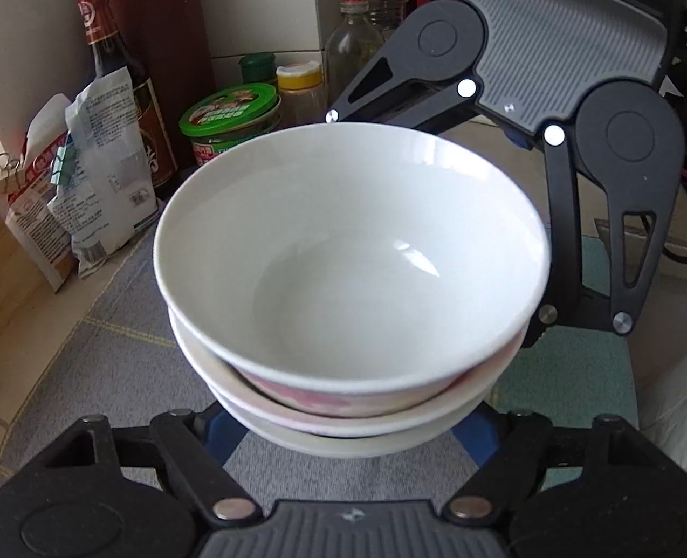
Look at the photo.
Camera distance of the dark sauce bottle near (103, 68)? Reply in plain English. I'd say 28.9 cm.
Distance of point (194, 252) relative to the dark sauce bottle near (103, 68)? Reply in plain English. Around 31.5 cm, point to point.
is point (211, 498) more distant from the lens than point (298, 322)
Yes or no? no
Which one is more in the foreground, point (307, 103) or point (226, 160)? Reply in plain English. Point (226, 160) is closer.
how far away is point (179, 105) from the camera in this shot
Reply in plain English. 39.0 cm or so.
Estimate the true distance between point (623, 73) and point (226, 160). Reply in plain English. Roughly 14.2 cm in a straight line.
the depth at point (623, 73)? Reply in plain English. Roughly 9.8 cm.
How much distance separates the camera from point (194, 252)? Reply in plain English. That's 11.5 cm.
